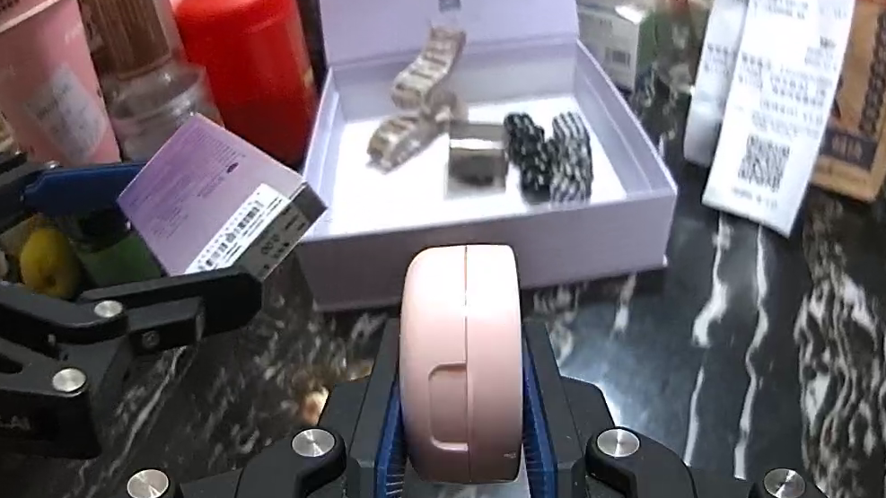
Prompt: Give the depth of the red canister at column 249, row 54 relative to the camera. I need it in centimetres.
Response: Roughly 38.3 cm.

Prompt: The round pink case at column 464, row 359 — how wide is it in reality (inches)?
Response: About 0.8 in across.

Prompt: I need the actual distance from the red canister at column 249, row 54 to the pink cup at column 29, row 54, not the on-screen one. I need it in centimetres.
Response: Best guess: 17.4 cm.

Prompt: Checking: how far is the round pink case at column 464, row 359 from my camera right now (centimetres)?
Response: Roughly 8.8 cm.

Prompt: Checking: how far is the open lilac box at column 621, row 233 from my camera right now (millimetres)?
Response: Looks like 314 mm.

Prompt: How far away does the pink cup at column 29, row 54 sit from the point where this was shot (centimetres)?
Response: Estimated at 23.2 cm.

